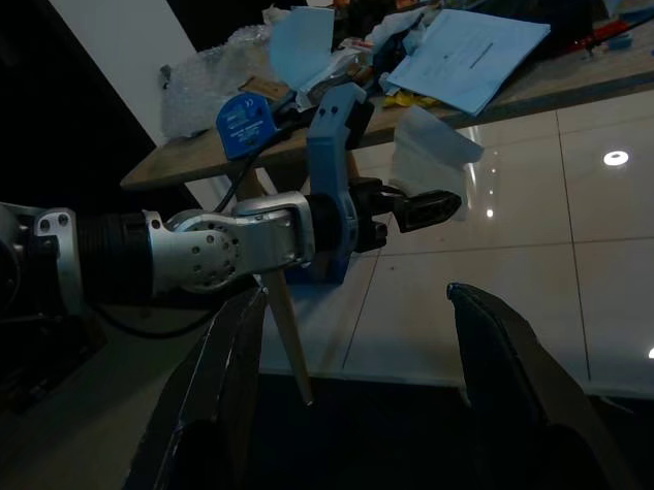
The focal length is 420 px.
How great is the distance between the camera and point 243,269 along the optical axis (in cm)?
29.0

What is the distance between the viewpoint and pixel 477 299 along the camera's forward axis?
95mm

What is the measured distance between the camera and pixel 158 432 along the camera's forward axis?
0.215 ft

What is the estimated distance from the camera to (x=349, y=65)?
1.688ft

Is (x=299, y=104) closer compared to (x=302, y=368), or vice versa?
(x=299, y=104)

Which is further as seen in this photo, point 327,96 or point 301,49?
point 301,49

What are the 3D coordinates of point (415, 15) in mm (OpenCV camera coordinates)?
(105, -270, 486)

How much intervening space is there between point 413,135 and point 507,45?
0.397 ft

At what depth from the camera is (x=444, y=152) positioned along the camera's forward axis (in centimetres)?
41.2

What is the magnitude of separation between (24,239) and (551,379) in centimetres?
24.9

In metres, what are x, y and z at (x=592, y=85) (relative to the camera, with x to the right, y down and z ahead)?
(0.220, -0.133, 0.342)

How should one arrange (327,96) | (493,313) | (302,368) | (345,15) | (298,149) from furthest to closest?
(302,368) > (345,15) > (298,149) > (327,96) > (493,313)

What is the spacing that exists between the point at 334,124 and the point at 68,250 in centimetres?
19.1

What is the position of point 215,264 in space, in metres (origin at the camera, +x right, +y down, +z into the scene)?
(-0.073, 0.013, 0.272)

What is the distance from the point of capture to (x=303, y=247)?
310 mm

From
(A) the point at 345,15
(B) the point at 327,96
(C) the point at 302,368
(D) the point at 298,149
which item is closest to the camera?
(B) the point at 327,96

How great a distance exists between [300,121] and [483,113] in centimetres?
24.1

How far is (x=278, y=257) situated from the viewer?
29.9 centimetres

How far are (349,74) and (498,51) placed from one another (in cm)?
18.8

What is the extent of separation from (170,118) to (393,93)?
18.29 inches

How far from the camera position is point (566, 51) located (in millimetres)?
394

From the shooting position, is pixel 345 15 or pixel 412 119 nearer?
pixel 412 119

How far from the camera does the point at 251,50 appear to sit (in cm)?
72.0
